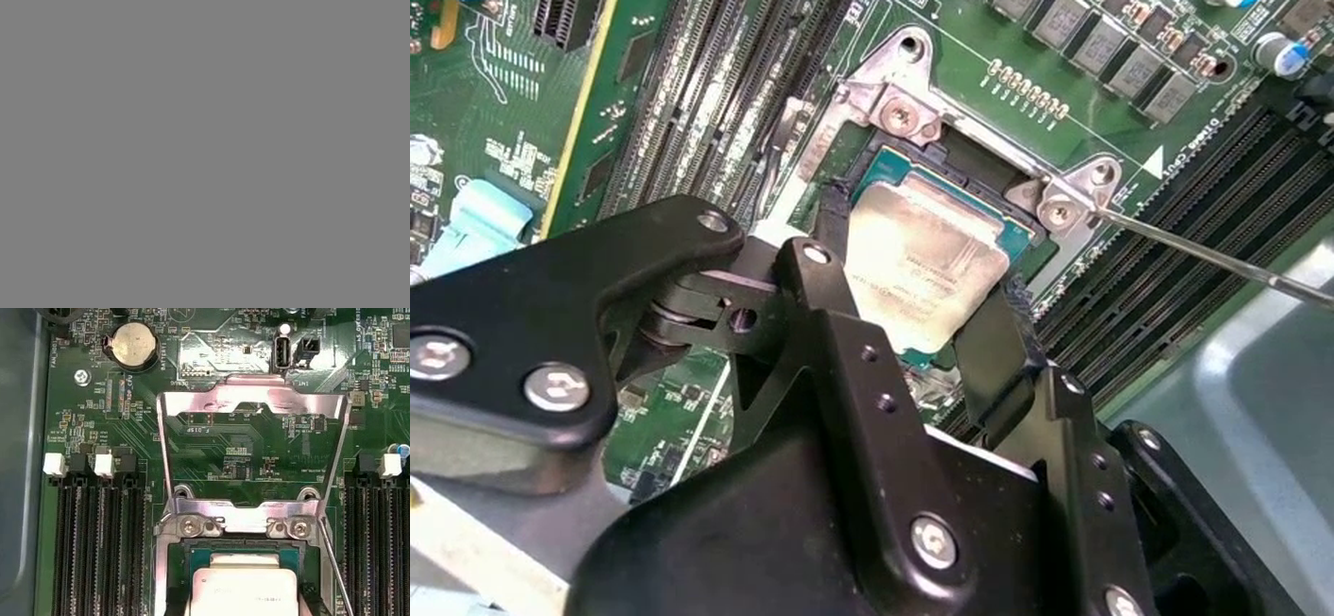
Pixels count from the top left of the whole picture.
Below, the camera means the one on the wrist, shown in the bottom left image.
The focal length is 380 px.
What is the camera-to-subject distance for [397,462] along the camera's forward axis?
143 millimetres

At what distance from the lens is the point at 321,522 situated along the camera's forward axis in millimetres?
159

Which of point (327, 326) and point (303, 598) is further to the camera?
point (327, 326)

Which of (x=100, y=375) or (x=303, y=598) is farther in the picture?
(x=100, y=375)

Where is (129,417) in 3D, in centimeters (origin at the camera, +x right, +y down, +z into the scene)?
(-3.3, -2.0, 16.9)

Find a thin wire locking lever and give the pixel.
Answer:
(336,575)

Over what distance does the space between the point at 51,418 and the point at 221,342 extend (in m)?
0.084

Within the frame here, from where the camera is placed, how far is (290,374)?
16.6 centimetres

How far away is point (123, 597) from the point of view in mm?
163

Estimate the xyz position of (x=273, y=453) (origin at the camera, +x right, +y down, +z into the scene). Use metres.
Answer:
(0.030, -0.004, 0.164)

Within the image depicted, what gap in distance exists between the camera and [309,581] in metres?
0.159

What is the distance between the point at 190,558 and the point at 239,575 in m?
0.021

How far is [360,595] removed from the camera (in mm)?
157

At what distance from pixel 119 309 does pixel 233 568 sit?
123mm

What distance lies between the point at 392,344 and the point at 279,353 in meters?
0.055

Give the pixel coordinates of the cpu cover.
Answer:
[205, 401]

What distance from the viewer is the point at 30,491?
163mm

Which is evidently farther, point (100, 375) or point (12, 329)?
point (100, 375)

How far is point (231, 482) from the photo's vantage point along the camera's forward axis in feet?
0.540
